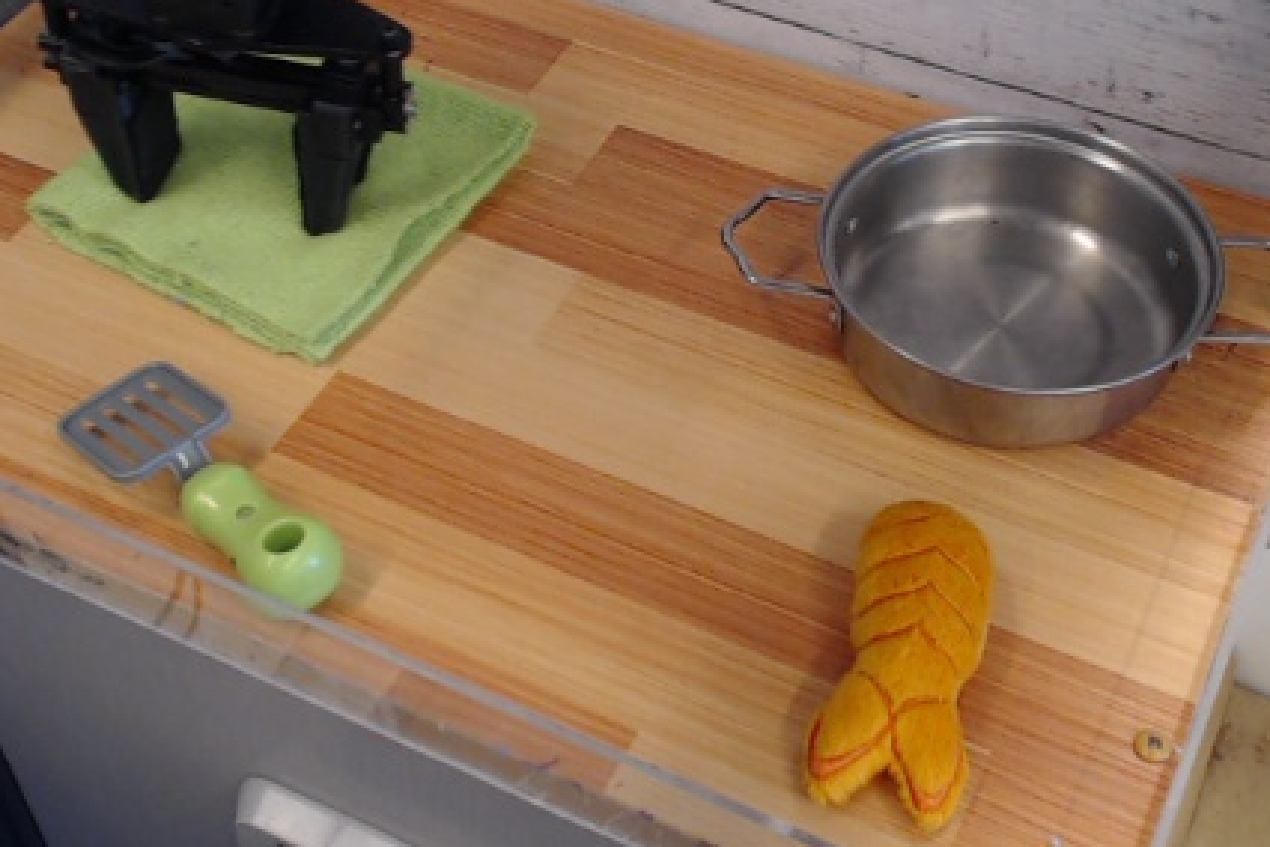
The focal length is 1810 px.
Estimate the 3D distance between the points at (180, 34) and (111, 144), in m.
0.050
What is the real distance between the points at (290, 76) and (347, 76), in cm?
1.9
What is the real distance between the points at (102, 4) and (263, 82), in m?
0.044
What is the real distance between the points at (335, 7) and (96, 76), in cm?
6.5
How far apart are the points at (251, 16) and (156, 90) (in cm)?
6.3
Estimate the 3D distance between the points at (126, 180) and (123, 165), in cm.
0.6
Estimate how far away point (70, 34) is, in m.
0.481
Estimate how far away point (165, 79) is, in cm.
48.1
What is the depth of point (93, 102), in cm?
48.0
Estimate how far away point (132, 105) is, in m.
0.485
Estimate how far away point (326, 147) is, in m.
0.472
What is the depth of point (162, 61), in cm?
47.7
